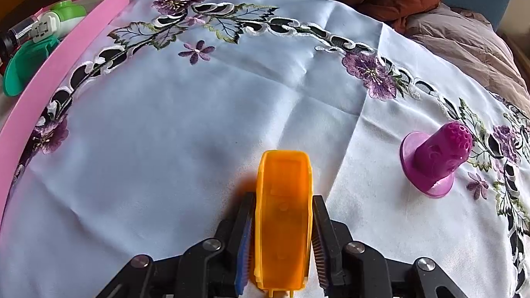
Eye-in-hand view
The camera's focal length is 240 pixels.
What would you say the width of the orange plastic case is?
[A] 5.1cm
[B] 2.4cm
[B] 2.4cm
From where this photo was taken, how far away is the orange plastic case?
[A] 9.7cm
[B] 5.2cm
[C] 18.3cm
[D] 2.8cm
[A] 9.7cm
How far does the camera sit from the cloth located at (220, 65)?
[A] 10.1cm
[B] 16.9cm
[B] 16.9cm
